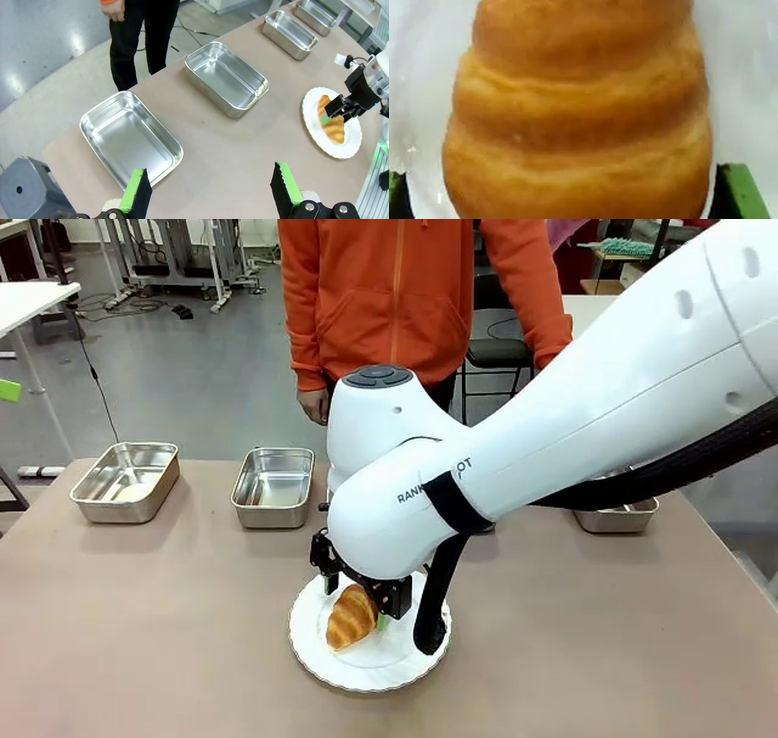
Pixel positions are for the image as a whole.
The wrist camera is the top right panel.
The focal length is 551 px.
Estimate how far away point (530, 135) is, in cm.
11.6
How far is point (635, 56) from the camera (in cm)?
11.2
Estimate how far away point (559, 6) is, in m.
0.112
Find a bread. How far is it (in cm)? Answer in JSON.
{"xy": [578, 103], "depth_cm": 11.3}
